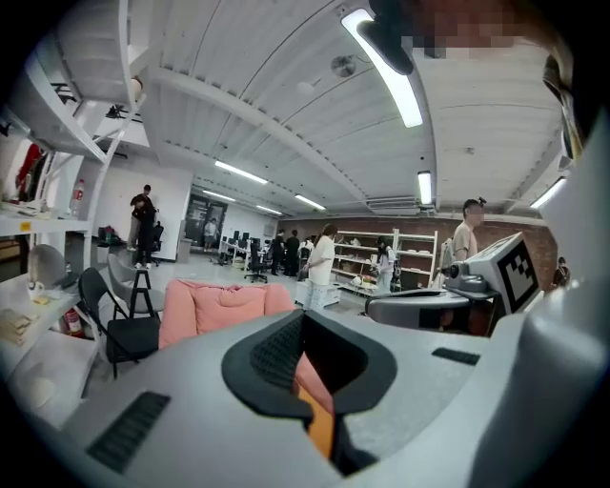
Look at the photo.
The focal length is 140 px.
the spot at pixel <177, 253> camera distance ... 3.58 metres
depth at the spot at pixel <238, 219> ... 5.02 metres
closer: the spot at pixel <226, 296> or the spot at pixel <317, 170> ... The spot at pixel <226, 296>
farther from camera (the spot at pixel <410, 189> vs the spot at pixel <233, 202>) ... The spot at pixel <233, 202>
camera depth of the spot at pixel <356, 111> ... 1.40 metres
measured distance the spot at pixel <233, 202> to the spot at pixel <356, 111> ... 4.83 metres
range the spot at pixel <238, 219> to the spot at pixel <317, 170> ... 3.45 metres
